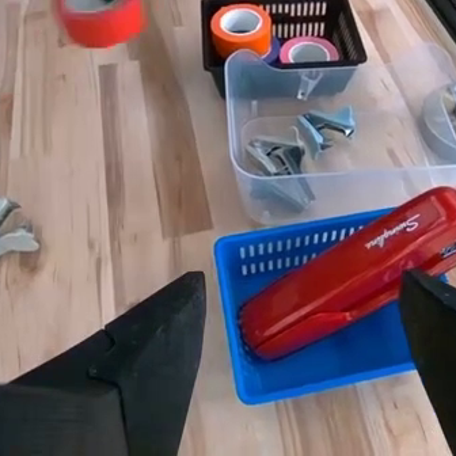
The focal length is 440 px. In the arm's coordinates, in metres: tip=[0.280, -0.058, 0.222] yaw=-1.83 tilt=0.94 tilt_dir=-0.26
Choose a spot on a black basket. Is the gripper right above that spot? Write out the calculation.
Black basket: pixel (308, 14)
Going straight down, the gripper lands at: (285, 424)
Gap right in the picture ≈ 0.032 m
Gap up in the picture ≈ 0.404 m
Picture right, in the arm's axes = (cos(yaw), sin(yaw)) = (cos(-1.83), sin(-1.83)) = (-0.256, -0.967)
Picture up, in the arm's axes = (-sin(yaw), cos(yaw)) = (0.967, -0.256)
Move = gap right × picture right + gap up × picture up = 0.032 × (-0.256, -0.967) + 0.404 × (0.967, -0.256) = (0.382, -0.134) m
New position = tip + move = (0.280, -0.058) + (0.382, -0.134) = (0.662, -0.192) m
Length of the move = √(0.382² + (-0.134)²) = 0.405 m
Lined up (within 0.02 m)? 0.405 ≥ 0.02, so no
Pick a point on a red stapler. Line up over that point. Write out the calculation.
Red stapler: pixel (436, 231)
Going straight down, the gripper lands at: (285, 424)
Gap right in the picture ≈ 0.080 m
Gap up in the picture ≈ 0.079 m
Picture right, in the arm's axes = (cos(yaw), sin(yaw)) = (cos(-1.83), sin(-1.83)) = (-0.256, -0.967)
Picture up, in the arm's axes = (-sin(yaw), cos(yaw)) = (0.967, -0.256)
Move = gap right × picture right + gap up × picture up = 0.080 × (-0.256, -0.967) + 0.079 × (0.967, -0.256) = (0.056, -0.098) m
New position = tip + move = (0.280, -0.058) + (0.056, -0.098) = (0.336, -0.156) m
Length of the move = √(0.056² + (-0.098)²) = 0.113 m
Lined up to begin with (within 0.02 m)? 0.113 ≥ 0.02, so no
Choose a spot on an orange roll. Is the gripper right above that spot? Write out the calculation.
Orange roll: pixel (239, 21)
Going straight down, the gripper lands at: (285, 424)
Gap right in the picture ≈ -0.043 m
Gap up in the picture ≈ 0.377 m
Picture right, in the arm's axes = (cos(yaw), sin(yaw)) = (cos(-1.83), sin(-1.83)) = (-0.256, -0.967)
Picture up, in the arm's axes = (-sin(yaw), cos(yaw)) = (0.967, -0.256)
Move = gap right × picture right + gap up × picture up = -0.043 × (-0.256, -0.967) + 0.377 × (0.967, -0.256) = (0.376, -0.055) m
New position = tip + move = (0.280, -0.058) + (0.376, -0.055) = (0.656, -0.113) m
Length of the move = √(0.376² + (-0.055)²) = 0.380 m
Lined up (within 0.02 m)? 0.380 ≥ 0.02, so no
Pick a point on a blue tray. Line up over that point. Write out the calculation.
Blue tray: pixel (363, 353)
Going straight down, the gripper lands at: (285, 424)
Gap right in the picture ≈ 0.058 m
Gap up in the picture ≈ 0.047 m
Picture right, in the arm's axes = (cos(yaw), sin(yaw)) = (cos(-1.83), sin(-1.83)) = (-0.256, -0.967)
Picture up, in the arm's axes = (-sin(yaw), cos(yaw)) = (0.967, -0.256)
Move = gap right × picture right + gap up × picture up = 0.058 × (-0.256, -0.967) + 0.047 × (0.967, -0.256) = (0.031, -0.068) m
New position = tip + move = (0.280, -0.058) + (0.031, -0.068) = (0.311, -0.126) m
Length of the move = √(0.031² + (-0.068)²) = 0.075 m
Lined up to begin with (within 0.02 m)? 0.075 ≥ 0.02, so no
